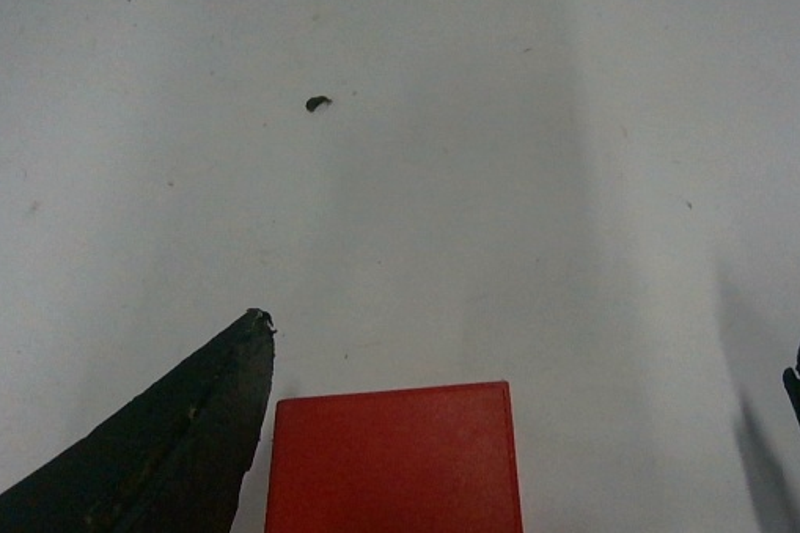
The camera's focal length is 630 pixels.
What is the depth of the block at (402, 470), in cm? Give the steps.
Actual span ≈ 3.4 cm
Endpoints: (271, 470), (516, 470)
Span in the image = 516 − 271 = 245 px
Depth = focal length × actual span / span in the image = 630 × 3.4 / 245 = 8.7 cm
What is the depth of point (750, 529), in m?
0.110
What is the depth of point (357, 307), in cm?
13.5
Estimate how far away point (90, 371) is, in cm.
13.0
